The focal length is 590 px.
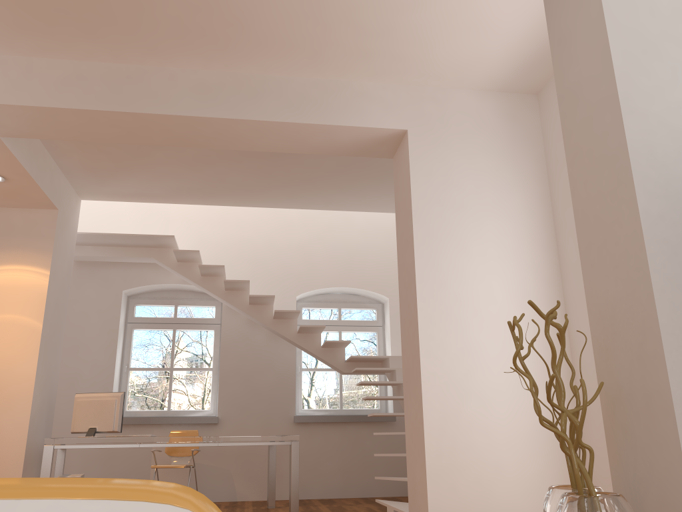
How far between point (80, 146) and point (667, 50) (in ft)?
16.7

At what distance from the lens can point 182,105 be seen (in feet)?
14.4

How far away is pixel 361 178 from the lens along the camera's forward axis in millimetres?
6382

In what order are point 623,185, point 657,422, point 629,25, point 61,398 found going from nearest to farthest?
1. point 657,422
2. point 623,185
3. point 629,25
4. point 61,398

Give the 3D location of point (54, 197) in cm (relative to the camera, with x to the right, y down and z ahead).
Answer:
(-287, -58, 592)

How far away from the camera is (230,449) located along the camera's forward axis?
7411 mm

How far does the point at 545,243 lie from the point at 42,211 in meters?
4.86

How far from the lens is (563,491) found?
5.78 feet

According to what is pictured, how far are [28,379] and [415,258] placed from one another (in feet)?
12.7

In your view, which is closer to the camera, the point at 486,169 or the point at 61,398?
the point at 486,169

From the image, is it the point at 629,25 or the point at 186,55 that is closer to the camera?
the point at 629,25

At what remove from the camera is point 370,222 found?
8.62m

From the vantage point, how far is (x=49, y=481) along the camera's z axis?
0.43m

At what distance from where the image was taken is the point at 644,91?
194 centimetres

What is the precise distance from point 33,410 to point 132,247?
2.38m

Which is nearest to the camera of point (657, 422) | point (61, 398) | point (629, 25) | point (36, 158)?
point (657, 422)

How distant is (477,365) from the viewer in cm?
411

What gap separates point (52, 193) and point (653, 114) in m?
5.53

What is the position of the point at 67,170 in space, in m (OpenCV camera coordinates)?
(-2.82, -0.88, 6.09)

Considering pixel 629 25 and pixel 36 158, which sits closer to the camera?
pixel 629 25

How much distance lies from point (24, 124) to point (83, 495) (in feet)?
15.6

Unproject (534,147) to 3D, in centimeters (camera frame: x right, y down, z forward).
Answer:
(155, -87, 472)

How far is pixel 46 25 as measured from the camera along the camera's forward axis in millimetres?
3983
